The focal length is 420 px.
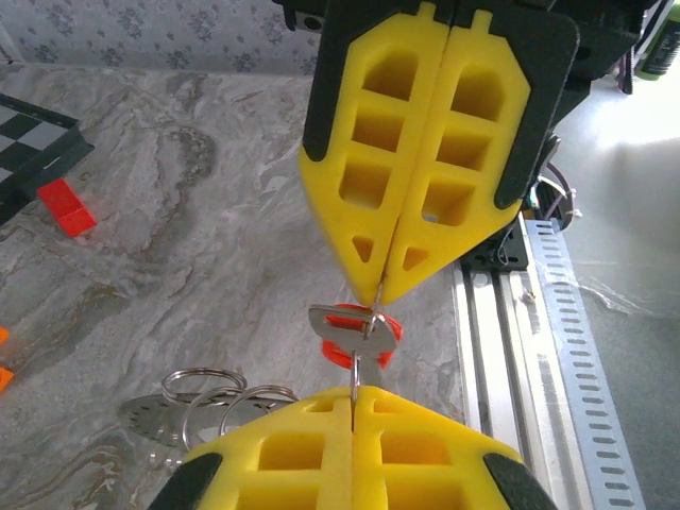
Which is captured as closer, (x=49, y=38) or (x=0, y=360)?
(x=0, y=360)

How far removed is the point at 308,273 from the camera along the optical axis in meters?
0.43

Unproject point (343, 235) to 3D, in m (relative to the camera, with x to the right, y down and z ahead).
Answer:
(0.000, -0.005, 0.094)

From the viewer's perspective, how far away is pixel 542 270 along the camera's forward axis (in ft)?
1.45

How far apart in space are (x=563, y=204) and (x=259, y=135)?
1.285ft

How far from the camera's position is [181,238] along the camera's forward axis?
0.45 metres

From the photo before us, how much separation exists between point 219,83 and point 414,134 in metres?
0.62

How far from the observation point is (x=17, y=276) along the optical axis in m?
0.42

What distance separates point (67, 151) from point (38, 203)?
0.235 feet

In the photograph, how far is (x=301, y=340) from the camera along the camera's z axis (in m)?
0.39

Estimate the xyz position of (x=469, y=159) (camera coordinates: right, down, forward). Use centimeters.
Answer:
(2.9, -2.2, 9.6)

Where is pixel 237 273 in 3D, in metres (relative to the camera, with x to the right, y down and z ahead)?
(-0.111, 0.018, 0.429)

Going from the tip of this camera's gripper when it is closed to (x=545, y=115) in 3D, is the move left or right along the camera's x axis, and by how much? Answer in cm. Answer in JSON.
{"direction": "right", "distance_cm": 4.1}

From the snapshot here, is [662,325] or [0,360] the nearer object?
[0,360]

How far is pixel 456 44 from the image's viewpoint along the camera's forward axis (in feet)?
0.28

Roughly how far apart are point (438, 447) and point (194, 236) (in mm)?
429

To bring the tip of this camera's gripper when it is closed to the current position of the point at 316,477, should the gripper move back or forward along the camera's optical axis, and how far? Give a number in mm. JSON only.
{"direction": "back", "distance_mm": 34}

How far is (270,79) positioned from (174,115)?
154mm

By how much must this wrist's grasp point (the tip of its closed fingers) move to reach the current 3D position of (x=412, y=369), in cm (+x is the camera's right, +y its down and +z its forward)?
(5.9, 6.7, 28.1)

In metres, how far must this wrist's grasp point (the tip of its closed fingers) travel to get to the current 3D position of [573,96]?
0.12

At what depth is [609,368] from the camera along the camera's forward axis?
1.241ft

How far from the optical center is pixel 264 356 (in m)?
0.38

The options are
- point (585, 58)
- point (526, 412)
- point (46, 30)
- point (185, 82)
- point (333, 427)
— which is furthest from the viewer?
point (46, 30)

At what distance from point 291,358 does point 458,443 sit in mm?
325

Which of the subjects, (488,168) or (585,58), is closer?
(488,168)

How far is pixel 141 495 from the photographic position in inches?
12.30

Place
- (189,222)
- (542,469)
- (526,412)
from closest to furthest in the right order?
(542,469)
(526,412)
(189,222)
